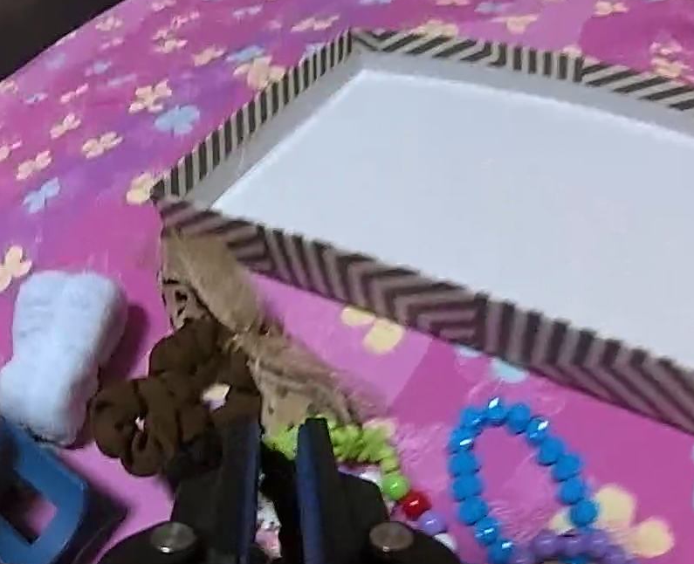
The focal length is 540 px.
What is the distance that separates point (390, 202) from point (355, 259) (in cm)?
8.8

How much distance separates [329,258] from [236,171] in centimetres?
13.2

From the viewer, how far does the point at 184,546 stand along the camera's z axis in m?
0.071

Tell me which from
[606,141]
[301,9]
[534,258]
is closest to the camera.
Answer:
[534,258]

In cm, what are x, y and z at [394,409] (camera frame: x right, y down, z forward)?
(1.9, 5.0, 20.6)

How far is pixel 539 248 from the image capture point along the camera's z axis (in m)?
0.253

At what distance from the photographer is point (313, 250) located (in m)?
0.225

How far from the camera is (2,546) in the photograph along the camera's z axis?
0.151m

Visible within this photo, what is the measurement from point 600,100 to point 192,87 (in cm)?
34.4

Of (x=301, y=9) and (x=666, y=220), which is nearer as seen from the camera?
(x=666, y=220)

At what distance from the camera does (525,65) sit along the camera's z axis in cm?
34.1

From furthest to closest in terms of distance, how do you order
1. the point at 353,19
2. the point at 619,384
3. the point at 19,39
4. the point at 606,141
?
the point at 19,39 → the point at 353,19 → the point at 606,141 → the point at 619,384

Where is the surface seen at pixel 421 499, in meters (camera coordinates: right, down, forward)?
(0.027, 0.073, 0.170)

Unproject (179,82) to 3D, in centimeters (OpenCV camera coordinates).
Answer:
(-15.5, -19.2, 46.8)

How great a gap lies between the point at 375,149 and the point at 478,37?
18.4cm

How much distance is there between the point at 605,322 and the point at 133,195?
0.988 feet

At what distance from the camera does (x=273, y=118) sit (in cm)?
34.3

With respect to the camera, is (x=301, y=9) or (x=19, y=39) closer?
(x=301, y=9)

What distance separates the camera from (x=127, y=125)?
0.429 meters

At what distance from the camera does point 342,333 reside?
0.236m

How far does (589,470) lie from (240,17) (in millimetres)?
615

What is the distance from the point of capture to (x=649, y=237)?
24.7 centimetres
